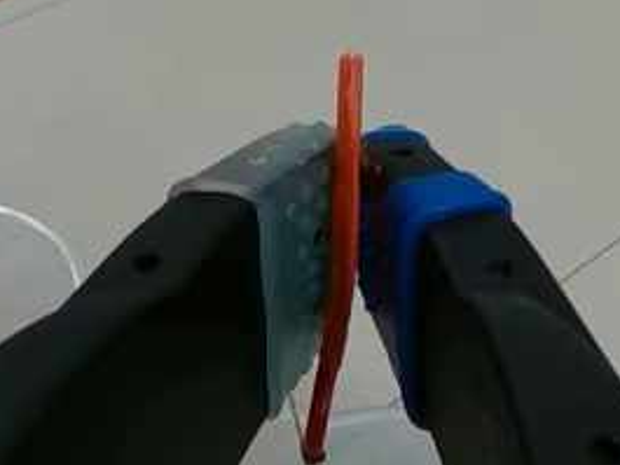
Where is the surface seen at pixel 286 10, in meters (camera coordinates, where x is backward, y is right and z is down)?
(-0.419, -0.011, -0.102)

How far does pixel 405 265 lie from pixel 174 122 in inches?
11.41

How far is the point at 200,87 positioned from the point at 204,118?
1.8cm

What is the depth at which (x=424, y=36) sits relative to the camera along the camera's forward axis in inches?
15.85

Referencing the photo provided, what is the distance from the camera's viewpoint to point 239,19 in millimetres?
416

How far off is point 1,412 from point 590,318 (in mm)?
265

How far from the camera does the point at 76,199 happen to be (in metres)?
0.360

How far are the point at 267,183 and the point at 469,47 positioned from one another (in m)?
0.310

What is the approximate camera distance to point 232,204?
101 mm

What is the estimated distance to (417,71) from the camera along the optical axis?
1.280 feet

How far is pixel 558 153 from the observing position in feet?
1.166

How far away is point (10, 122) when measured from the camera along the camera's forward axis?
387mm

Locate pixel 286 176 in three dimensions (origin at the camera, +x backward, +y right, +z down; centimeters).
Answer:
(-10.8, -0.3, -0.7)

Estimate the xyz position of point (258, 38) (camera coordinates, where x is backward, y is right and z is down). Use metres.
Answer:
(-0.409, -0.023, -0.087)

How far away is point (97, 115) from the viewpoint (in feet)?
1.268

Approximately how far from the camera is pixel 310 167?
0.114m
